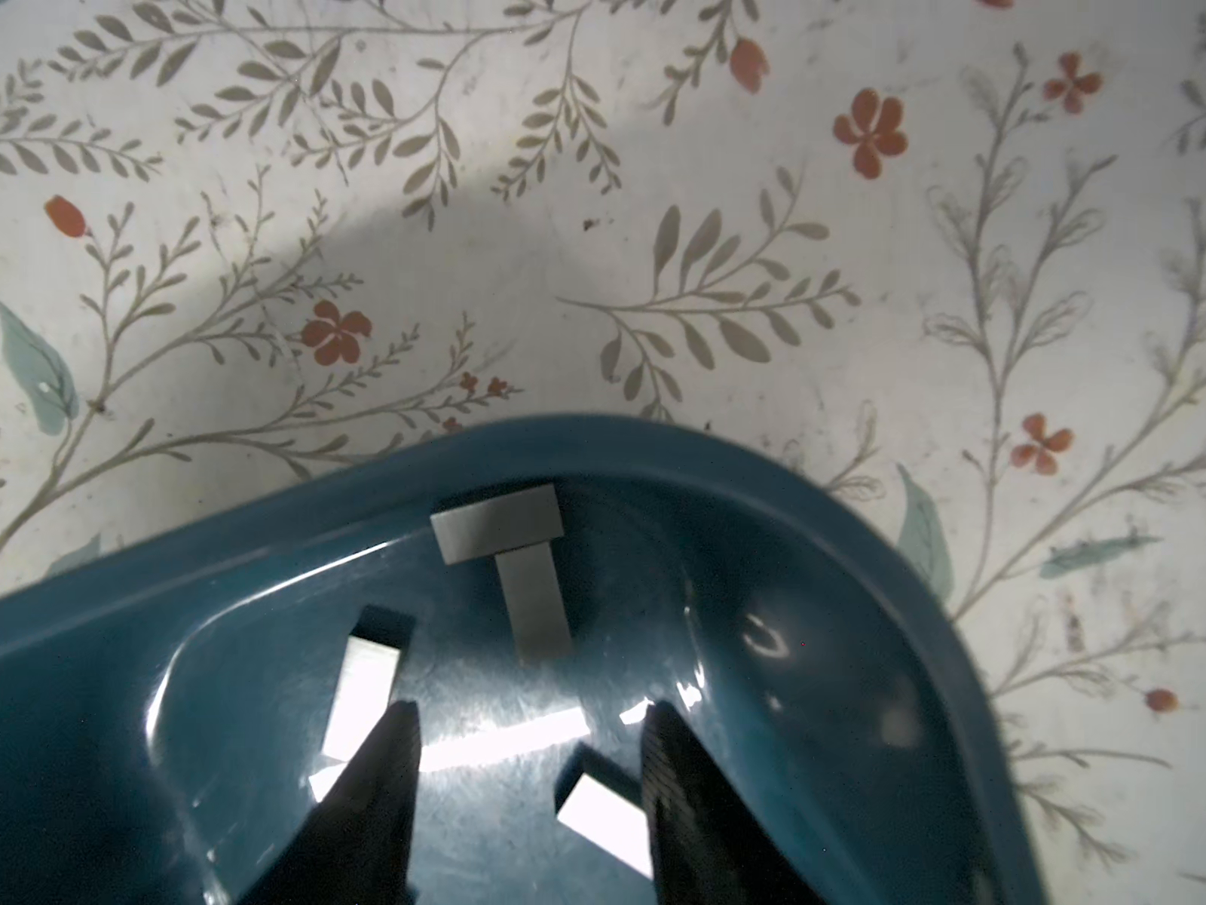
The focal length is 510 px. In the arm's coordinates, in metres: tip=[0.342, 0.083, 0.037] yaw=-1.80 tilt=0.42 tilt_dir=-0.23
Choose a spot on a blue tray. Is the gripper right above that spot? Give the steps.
Blue tray: pixel (78, 746)
Spot straight below the gripper: (526, 668)
Offset right in the picture ≈ -0.090 m
Offset up in the picture ≈ -0.009 m
Picture right, in the arm's axes = (cos(yaw), sin(yaw)) = (cos(-1.80), sin(-1.80)) = (-0.227, -0.974)
Picture up, in the arm's axes = (-sin(yaw), cos(yaw)) = (0.974, -0.227)
Move = offset right × picture right + offset up × picture up = -0.090 × (-0.227, -0.974) + (-0.009) × (0.974, -0.227) = (0.012, 0.090) m
Target = tip + move = (0.342, 0.083) + (0.012, 0.090) = (0.354, 0.173) m
Length of the move = √(0.012² + 0.090²) = 0.091 m
Lined up (within 0.02 m)? 0.091 ≥ 0.02, so no
